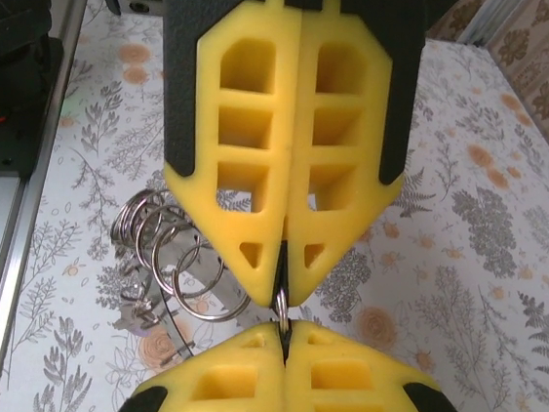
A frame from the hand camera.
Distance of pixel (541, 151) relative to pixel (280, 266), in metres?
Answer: 0.662 metres.
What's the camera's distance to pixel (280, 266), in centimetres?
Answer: 8.6 centimetres.
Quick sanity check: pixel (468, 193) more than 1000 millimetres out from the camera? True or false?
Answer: False.
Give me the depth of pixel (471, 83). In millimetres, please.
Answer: 643 millimetres.
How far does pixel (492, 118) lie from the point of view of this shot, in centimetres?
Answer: 60.2 centimetres.
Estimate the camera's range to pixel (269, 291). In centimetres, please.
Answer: 8.5 centimetres.
